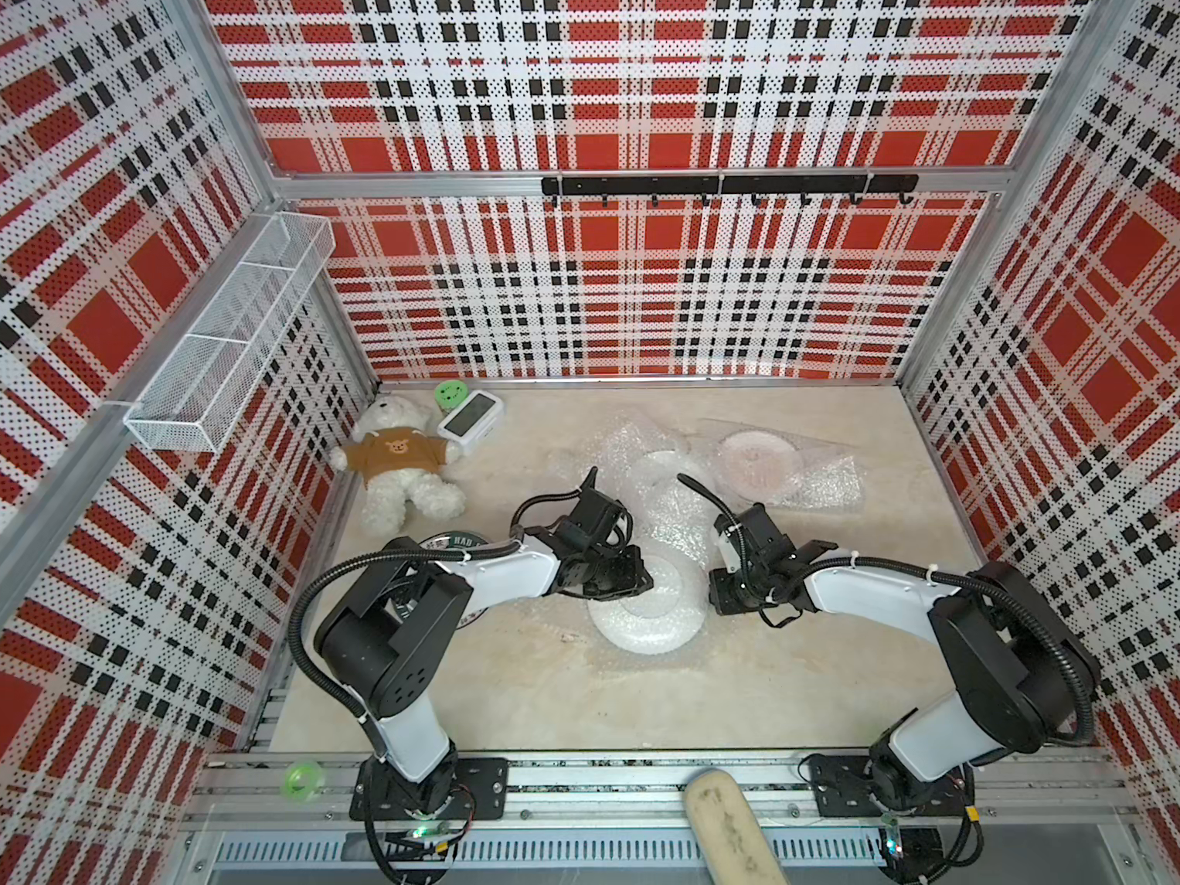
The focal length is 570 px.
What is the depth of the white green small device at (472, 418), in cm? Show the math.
Edges: (449, 442), (495, 395)
True size: about 13.2 cm
Apparent size = sqrt((495 - 449)^2 + (442 - 395)^2) = 66 px
Distance = focal length * true size / apparent size = 570 * 13.2 / 66 = 114.0 cm
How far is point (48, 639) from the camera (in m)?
0.566
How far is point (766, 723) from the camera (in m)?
0.817
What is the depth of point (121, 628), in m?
0.647
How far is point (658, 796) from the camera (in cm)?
75.7
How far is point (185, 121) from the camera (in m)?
0.759
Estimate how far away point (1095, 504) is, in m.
0.791
